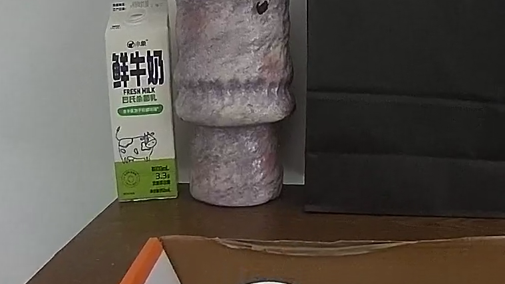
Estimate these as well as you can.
Does the width of the milk carton exceed 3 centimeters?
a. Yes b. No

a

distance camera the black paper bag
a. 72.1 centimeters b. 49.0 centimeters

b

